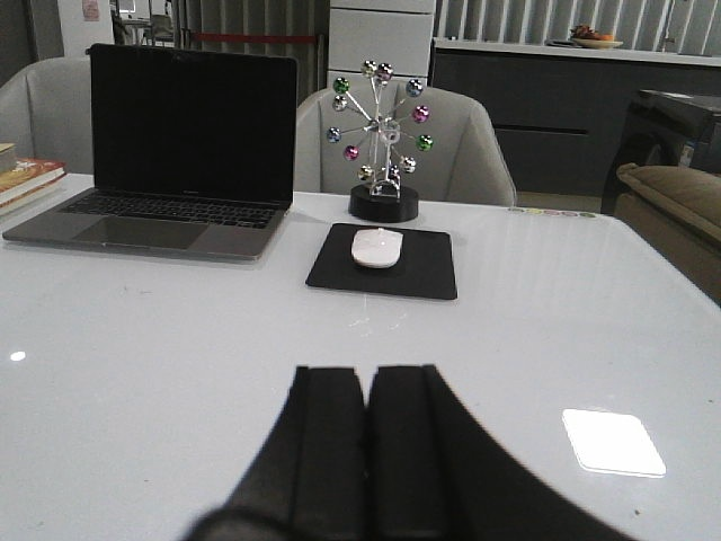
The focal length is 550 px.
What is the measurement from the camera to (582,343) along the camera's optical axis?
1.681 feet

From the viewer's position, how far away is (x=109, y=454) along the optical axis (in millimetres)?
356

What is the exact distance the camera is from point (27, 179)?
0.762m

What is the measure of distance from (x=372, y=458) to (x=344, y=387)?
0.018 meters

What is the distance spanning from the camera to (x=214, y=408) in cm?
40.1

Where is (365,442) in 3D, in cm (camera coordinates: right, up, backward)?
(0.1, -3.1, -9.3)

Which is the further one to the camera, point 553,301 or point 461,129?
point 461,129

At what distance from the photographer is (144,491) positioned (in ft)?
1.082

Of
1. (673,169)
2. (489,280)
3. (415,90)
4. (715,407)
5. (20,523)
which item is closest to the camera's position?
(20,523)

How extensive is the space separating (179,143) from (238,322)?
40.1cm

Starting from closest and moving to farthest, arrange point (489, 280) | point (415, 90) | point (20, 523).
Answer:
1. point (20, 523)
2. point (489, 280)
3. point (415, 90)

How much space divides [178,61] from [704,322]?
721 millimetres

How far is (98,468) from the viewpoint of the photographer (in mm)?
344

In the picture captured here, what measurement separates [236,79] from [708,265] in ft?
3.409

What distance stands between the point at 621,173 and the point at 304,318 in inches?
55.40

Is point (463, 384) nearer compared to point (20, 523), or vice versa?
point (20, 523)

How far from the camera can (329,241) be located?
707 millimetres

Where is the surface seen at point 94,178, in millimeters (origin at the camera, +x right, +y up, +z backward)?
(-392, 118, -833)

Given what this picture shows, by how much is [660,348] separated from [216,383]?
394 mm

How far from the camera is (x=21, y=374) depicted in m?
0.425

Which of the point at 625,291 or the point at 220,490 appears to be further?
the point at 625,291

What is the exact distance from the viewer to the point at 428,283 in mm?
608

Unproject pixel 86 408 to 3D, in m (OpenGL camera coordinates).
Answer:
(-0.190, -0.106, -0.394)
